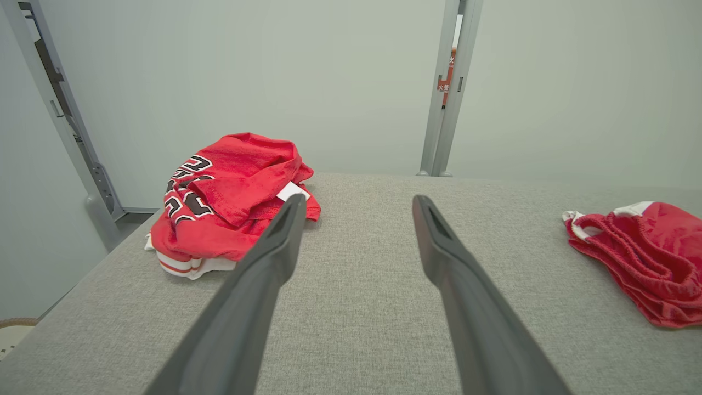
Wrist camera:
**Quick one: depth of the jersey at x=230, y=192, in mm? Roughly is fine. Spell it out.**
three hundred six millimetres

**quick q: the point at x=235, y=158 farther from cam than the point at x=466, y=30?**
no

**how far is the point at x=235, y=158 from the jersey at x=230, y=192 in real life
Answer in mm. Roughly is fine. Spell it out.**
fifty-six millimetres

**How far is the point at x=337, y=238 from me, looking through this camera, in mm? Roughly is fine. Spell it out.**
three hundred five millimetres

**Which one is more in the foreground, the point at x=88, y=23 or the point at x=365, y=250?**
the point at x=365, y=250

